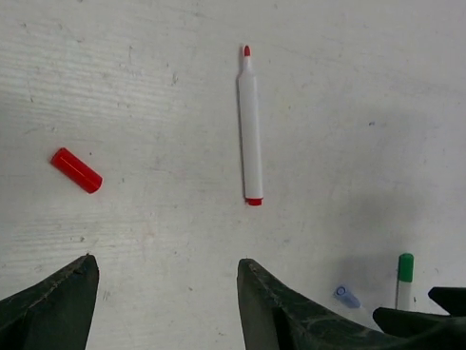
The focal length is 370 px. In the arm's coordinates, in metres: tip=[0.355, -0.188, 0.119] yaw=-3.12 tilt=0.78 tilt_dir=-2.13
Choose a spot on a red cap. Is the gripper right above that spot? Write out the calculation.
Red cap: pixel (65, 161)
Where the gripper would land: (93, 214)
Error right in the picture ≈ -0.017 m
Error up in the picture ≈ 0.035 m
Picture right, in the arm's axes = (cos(yaw), sin(yaw)) = (cos(-3.12), sin(-3.12)) = (-1.000, -0.022)
Picture up, in the arm's axes = (-sin(yaw), cos(yaw)) = (0.022, -1.000)
Move = error right * picture right + error up * picture up = -0.017 * (-1.000, -0.022) + 0.035 * (0.022, -1.000) = (0.018, -0.035) m
Target = tip + move = (0.355, -0.188) + (0.018, -0.035) = (0.373, -0.223) m
Length of the move = sqrt(0.018^2 + (-0.035)^2) = 0.039 m
Lined up (within 0.02 m)? 0.039 >= 0.02, so no
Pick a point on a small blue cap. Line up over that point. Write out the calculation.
Small blue cap: pixel (343, 294)
Where the gripper would land: (93, 214)
Error right in the picture ≈ 0.238 m
Error up in the picture ≈ -0.105 m
Picture right, in the arm's axes = (cos(yaw), sin(yaw)) = (cos(-3.12), sin(-3.12)) = (-1.000, -0.022)
Picture up, in the arm's axes = (-sin(yaw), cos(yaw)) = (0.022, -1.000)
Move = error right * picture right + error up * picture up = 0.238 * (-1.000, -0.022) + (-0.105) * (0.022, -1.000) = (-0.240, 0.100) m
Target = tip + move = (0.355, -0.188) + (-0.240, 0.100) = (0.115, -0.088) m
Length of the move = sqrt((-0.240)^2 + 0.100^2) = 0.260 m
Lined up before moving (within 0.02 m)? 0.260 >= 0.02, so no
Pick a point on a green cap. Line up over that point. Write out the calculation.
Green cap: pixel (407, 259)
Where the gripper would land: (93, 214)
Error right in the picture ≈ 0.330 m
Error up in the picture ≈ -0.083 m
Picture right, in the arm's axes = (cos(yaw), sin(yaw)) = (cos(-3.12), sin(-3.12)) = (-1.000, -0.022)
Picture up, in the arm's axes = (-sin(yaw), cos(yaw)) = (0.022, -1.000)
Move = error right * picture right + error up * picture up = 0.330 * (-1.000, -0.022) + (-0.083) * (0.022, -1.000) = (-0.332, 0.076) m
Target = tip + move = (0.355, -0.188) + (-0.332, 0.076) = (0.023, -0.112) m
Length of the move = sqrt((-0.332)^2 + 0.076^2) = 0.341 m
Lined up before moving (within 0.02 m)? 0.341 >= 0.02, so no
